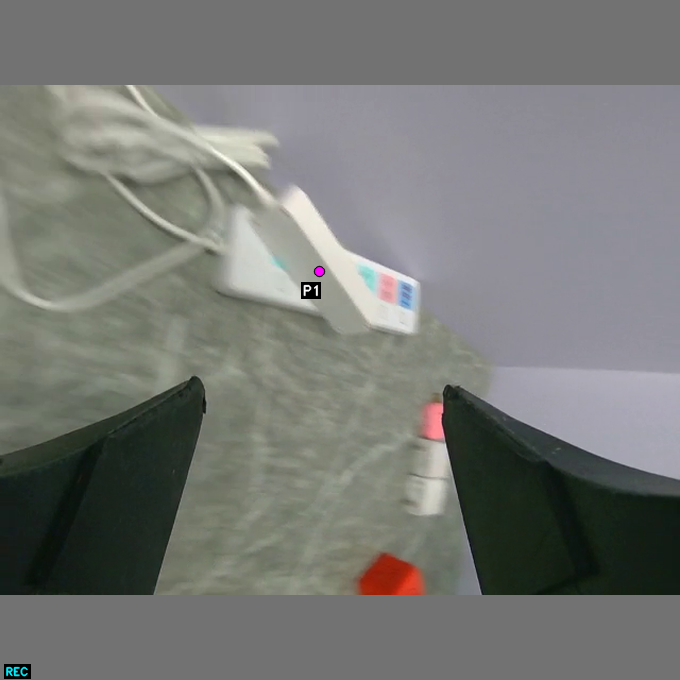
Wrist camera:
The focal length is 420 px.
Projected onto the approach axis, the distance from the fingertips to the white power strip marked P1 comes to 8.6 inches.
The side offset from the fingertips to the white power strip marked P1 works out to 0.6 inches to the left.
